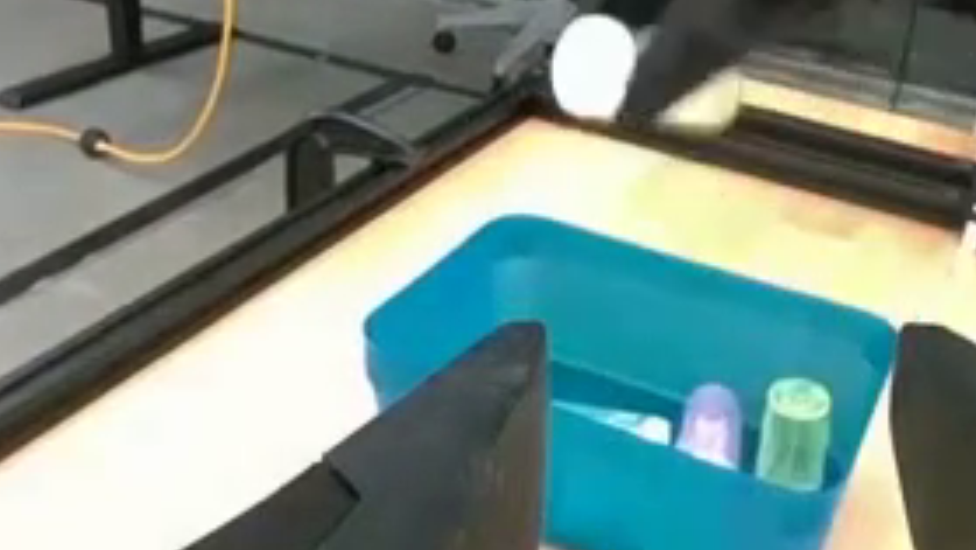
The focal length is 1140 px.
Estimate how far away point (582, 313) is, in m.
0.524
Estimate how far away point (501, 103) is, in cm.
81.6
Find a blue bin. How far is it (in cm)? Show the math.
Location: (666, 324)
Opposite edges: (383, 306), (844, 481)
Apparent size = sqrt((844 - 383)^2 + (481 - 306)^2) = 493 px
Actual size: about 19.8 cm
Distance from the camera = focal length * actual size / apparent size = 1140 * 19.8 / 493 = 45.8 cm
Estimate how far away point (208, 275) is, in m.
0.546
